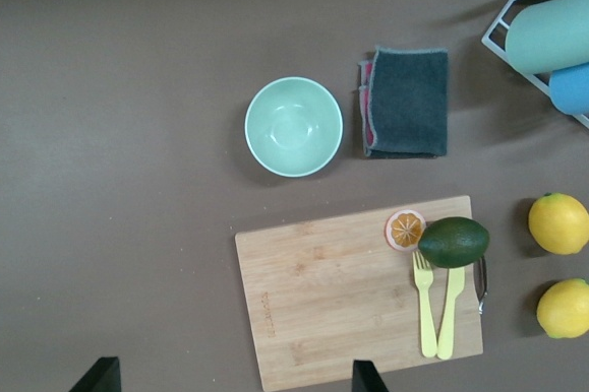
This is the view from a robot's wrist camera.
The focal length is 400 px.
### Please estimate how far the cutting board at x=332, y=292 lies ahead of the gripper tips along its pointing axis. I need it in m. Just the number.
0.38

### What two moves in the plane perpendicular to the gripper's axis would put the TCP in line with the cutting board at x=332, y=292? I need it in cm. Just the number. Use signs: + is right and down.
11, 8

